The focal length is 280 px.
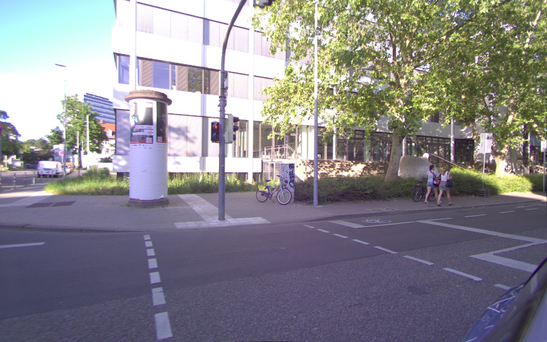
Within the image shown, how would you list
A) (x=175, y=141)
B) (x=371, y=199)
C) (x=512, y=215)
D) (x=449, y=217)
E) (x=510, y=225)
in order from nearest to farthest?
(x=510, y=225) < (x=449, y=217) < (x=512, y=215) < (x=371, y=199) < (x=175, y=141)

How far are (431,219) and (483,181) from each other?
10.3 meters

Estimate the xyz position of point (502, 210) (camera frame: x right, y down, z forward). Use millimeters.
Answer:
(9123, 1620, 11068)

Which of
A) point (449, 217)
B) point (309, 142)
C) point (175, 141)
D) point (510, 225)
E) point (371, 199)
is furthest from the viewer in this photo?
point (309, 142)

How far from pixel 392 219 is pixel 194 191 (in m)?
9.59

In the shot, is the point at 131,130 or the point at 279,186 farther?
the point at 279,186

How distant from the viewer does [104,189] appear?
13.7 metres

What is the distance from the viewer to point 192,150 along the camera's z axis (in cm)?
2199

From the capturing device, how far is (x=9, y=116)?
69528mm

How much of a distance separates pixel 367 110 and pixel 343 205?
18.4 ft

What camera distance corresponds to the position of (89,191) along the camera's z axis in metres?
13.8

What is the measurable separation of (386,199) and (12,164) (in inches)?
3380

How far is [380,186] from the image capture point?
43.1 feet

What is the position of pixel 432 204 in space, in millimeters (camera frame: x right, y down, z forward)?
(7146, 1539, 12397)

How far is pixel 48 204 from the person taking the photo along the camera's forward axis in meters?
10.7

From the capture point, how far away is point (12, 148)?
6787 centimetres

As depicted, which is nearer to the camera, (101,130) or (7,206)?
(7,206)

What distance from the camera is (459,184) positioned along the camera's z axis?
15.5m

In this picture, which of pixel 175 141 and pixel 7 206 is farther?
pixel 175 141

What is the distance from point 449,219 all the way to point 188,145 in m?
17.8

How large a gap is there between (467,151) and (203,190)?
43.6 m

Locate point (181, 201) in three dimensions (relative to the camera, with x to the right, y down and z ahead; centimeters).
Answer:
(-362, 134, 1152)

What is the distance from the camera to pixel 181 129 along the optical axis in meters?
21.6
